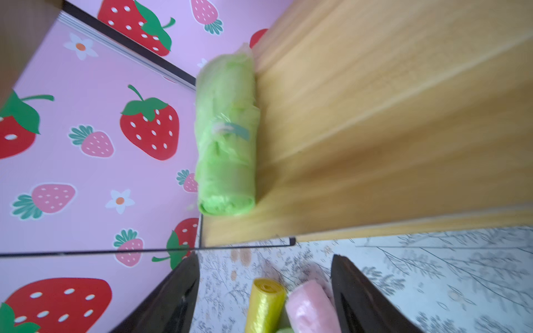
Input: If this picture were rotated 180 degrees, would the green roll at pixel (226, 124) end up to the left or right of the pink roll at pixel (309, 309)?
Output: right
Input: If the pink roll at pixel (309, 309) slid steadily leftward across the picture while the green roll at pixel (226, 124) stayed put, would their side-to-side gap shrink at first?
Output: yes
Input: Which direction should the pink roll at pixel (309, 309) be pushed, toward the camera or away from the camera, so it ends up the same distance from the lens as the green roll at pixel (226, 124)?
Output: toward the camera
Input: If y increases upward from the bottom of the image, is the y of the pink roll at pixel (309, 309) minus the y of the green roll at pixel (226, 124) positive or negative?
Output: negative
